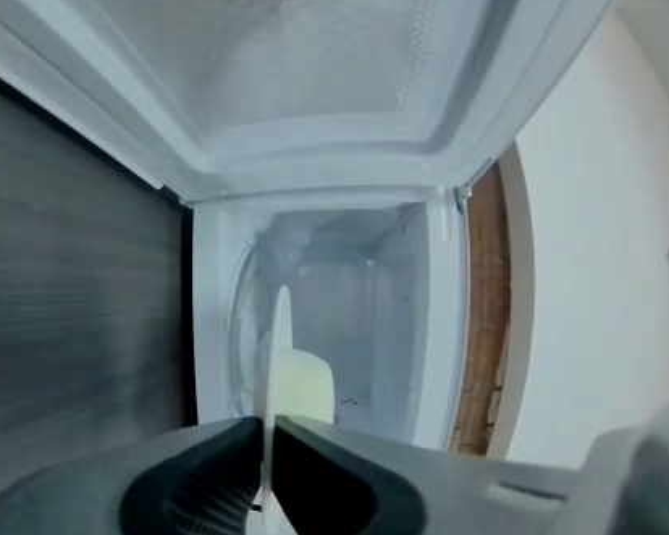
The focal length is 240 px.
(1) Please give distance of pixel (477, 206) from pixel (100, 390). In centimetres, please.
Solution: 90.4
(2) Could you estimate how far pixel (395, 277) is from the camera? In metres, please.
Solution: 0.359
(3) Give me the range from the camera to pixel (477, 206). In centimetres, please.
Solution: 73.4
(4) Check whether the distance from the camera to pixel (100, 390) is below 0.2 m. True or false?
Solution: true
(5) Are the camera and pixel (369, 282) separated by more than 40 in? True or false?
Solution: false
